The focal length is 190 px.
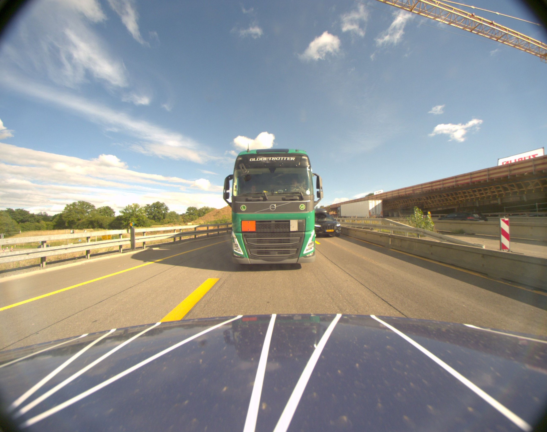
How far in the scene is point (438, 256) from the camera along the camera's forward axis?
5779mm

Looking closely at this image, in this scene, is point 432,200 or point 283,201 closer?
point 283,201

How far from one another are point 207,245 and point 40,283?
23.4ft

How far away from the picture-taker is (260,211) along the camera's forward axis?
5.16 meters

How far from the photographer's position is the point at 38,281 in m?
5.80

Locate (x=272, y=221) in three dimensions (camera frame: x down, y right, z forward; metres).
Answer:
(0.10, -0.06, 5.11)

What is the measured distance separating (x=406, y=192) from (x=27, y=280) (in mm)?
41663

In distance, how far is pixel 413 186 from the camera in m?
32.0

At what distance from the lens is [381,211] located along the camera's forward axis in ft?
112

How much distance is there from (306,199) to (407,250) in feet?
15.3

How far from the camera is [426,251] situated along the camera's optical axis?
6.26m

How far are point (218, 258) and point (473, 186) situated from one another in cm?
3185

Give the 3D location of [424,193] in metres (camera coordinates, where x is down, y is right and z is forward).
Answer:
(-3.90, 23.89, 30.51)

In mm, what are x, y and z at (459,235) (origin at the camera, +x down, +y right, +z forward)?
(1099, 11842, 12288)

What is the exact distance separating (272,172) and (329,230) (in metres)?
8.88

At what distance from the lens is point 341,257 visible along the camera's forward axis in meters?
7.48

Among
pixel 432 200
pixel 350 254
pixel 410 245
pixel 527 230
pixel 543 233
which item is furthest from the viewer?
pixel 432 200

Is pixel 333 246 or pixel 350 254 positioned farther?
pixel 333 246

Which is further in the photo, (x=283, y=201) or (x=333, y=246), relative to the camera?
(x=333, y=246)

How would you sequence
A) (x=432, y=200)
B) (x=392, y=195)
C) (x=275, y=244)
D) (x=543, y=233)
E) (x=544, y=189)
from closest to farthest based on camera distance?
(x=275, y=244), (x=543, y=233), (x=544, y=189), (x=432, y=200), (x=392, y=195)

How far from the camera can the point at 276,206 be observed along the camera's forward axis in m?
5.54

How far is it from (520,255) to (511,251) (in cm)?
140

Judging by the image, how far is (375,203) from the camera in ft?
112
